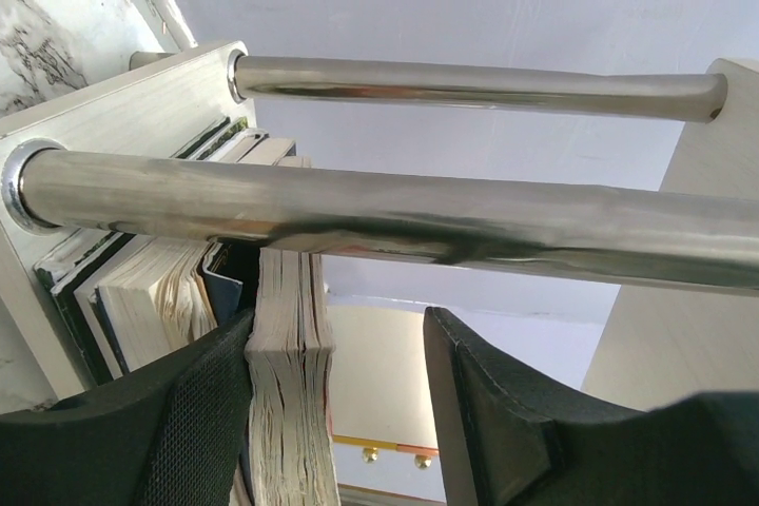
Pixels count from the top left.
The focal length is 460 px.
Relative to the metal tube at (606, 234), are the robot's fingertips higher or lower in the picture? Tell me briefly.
The robot's fingertips are lower in the picture.
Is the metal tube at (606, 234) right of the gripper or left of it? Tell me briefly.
Should be right.
